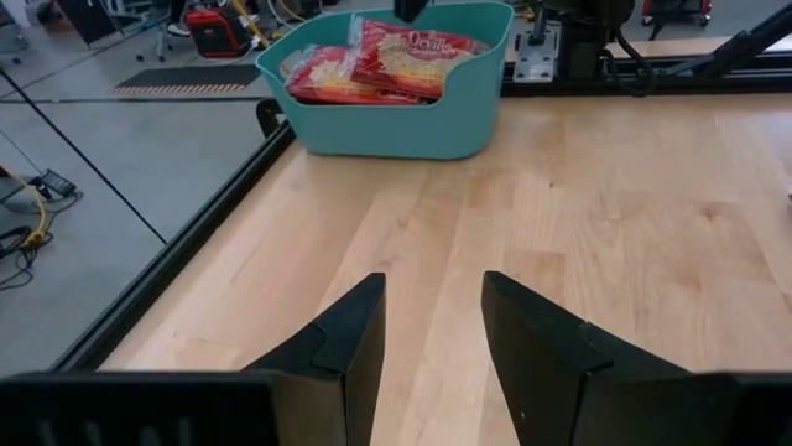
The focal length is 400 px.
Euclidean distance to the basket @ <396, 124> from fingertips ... 34 cm.
